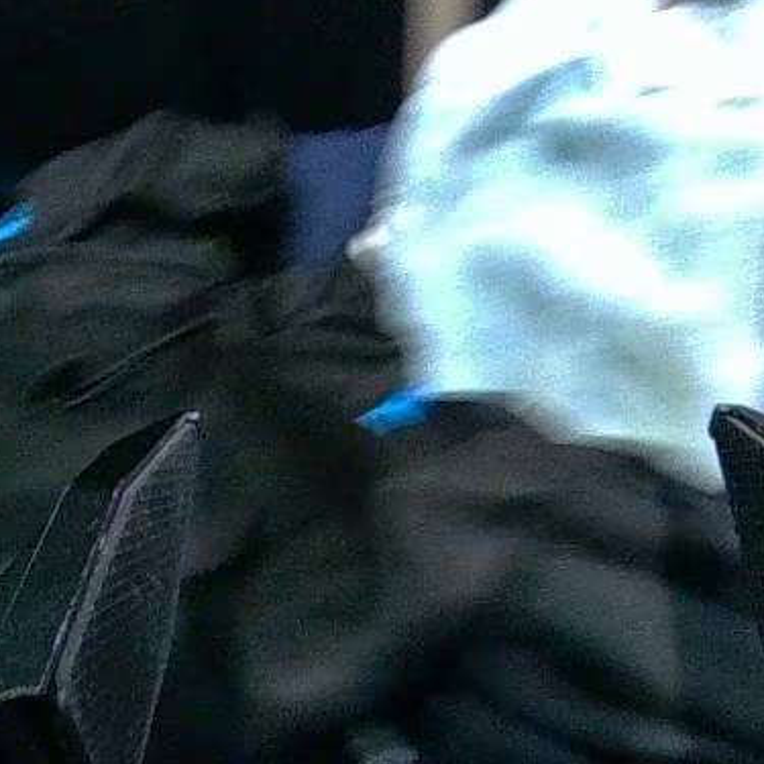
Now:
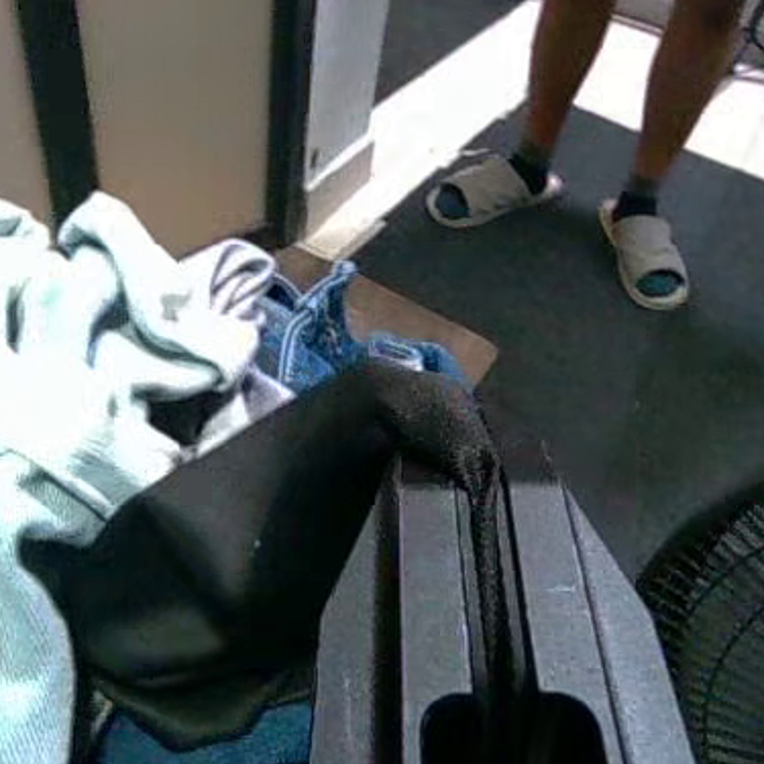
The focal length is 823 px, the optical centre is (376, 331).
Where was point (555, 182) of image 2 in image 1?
out of view
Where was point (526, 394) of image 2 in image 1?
out of view
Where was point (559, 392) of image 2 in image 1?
out of view
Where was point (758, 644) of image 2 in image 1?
out of view
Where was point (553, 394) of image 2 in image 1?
out of view
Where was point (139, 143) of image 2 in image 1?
out of view
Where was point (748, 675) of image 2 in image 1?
out of view
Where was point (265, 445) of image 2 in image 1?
on the gripper
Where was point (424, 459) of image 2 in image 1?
on the gripper
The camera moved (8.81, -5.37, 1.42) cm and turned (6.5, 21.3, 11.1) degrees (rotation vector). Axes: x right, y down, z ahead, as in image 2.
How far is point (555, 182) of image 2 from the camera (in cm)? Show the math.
Same point in image 1: out of view, so can't triangulate
Depth by eye ~ 141.8 cm
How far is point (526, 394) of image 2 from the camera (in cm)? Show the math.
Same point in image 1: out of view, so can't triangulate
Depth by eye ~ 109.9 cm
